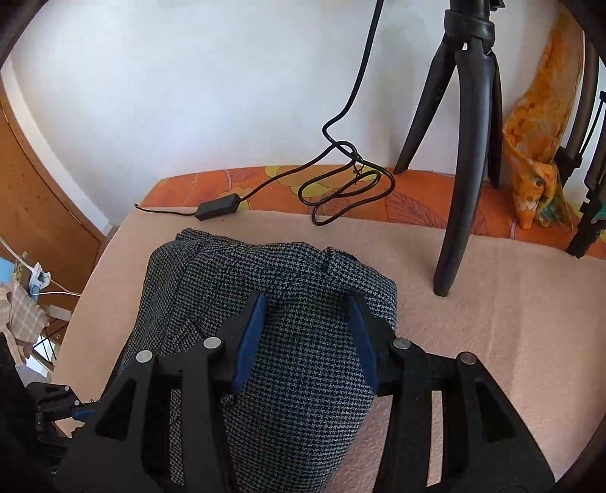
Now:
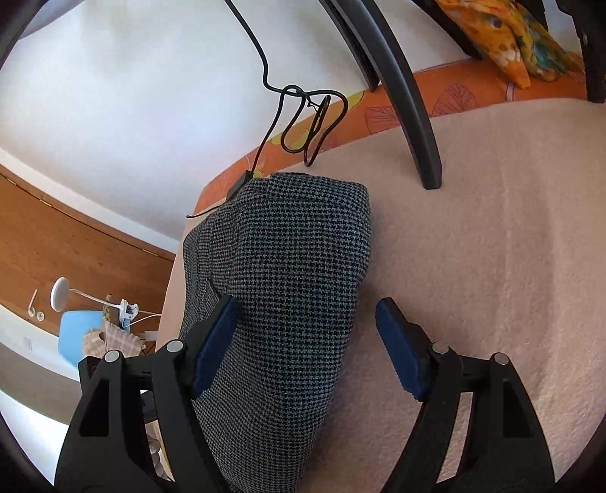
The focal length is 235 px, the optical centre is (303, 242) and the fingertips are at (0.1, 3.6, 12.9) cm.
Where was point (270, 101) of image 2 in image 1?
[288, 135]
